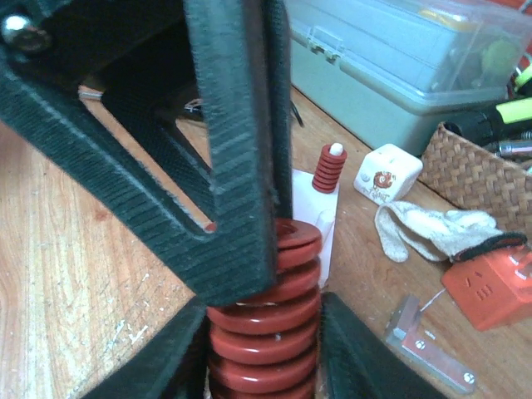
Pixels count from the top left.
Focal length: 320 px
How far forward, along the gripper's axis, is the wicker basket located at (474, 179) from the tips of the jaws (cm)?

about 30.8 cm

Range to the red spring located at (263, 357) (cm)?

about 7.0 cm

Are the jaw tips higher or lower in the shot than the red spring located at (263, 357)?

higher

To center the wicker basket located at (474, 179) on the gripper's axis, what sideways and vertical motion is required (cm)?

right: 26.2 cm, down: 8.9 cm

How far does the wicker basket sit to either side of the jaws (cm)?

right: 26.2 cm

